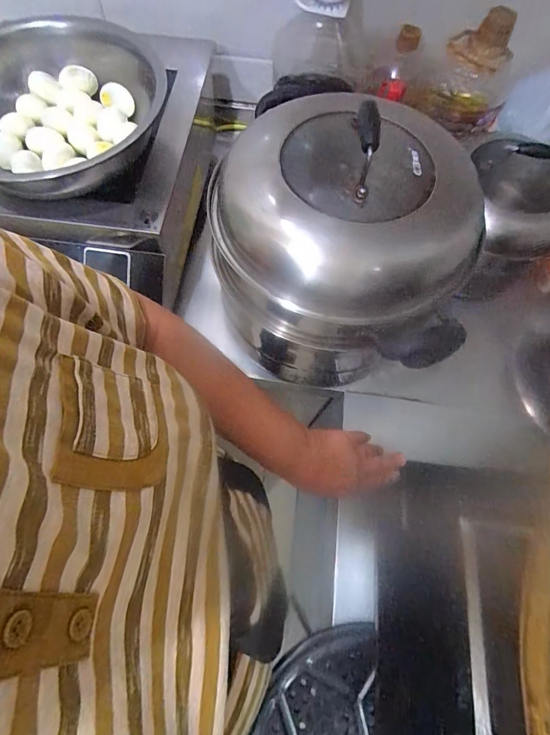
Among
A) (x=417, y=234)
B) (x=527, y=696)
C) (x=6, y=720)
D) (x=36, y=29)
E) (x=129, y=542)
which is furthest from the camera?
(x=36, y=29)

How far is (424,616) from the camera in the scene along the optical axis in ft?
1.739

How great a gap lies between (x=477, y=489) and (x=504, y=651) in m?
0.168

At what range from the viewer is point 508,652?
479mm

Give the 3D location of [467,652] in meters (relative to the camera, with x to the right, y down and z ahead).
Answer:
(0.221, 0.327, 0.502)

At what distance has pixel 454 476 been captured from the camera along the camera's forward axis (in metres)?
0.540

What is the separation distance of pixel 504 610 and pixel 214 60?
40.52 inches

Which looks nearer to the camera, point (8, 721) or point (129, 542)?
point (8, 721)

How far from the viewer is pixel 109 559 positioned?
0.209 m

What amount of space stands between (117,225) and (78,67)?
276 millimetres

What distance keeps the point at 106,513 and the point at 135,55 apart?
653 mm

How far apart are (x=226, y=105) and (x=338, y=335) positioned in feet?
2.222

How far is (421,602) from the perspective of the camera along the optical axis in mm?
535

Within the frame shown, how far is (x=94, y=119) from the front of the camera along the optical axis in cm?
55.9

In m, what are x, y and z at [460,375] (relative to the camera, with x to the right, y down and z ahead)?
(0.307, 0.010, 0.688)

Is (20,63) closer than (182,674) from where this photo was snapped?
No

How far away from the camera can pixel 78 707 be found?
0.177 m

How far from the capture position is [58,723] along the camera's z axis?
0.167 meters

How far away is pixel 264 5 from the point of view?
61.8cm

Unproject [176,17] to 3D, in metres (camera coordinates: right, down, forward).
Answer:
(-0.208, -0.736, 0.770)

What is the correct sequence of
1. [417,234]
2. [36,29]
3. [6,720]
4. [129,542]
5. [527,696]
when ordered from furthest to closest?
1. [36,29]
2. [417,234]
3. [527,696]
4. [129,542]
5. [6,720]

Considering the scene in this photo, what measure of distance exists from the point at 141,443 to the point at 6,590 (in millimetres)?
100
